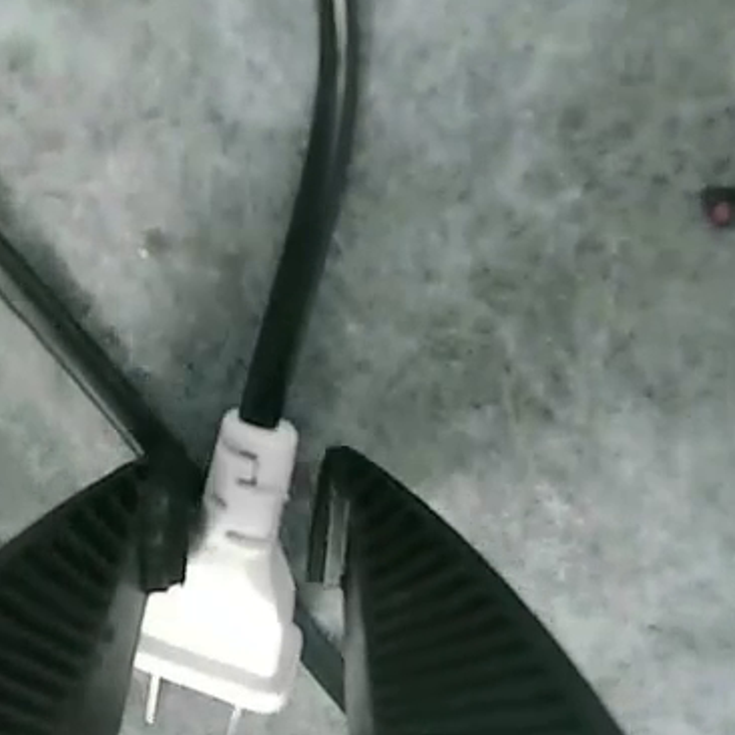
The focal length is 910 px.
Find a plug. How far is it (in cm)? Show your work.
Position in the image: (219, 635)
Endpoints: (210, 695), (263, 427)
Size in pixels = √((263 − 210)² + (695 − 427)²) = 273 px
True size ≈ 4.1 cm
Depth = focal length × true size ÷ size in pixels = 910 × 4.1 ÷ 273 = 13.7 cm
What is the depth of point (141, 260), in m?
0.130
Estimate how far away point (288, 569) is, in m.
0.133
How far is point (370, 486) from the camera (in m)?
0.117
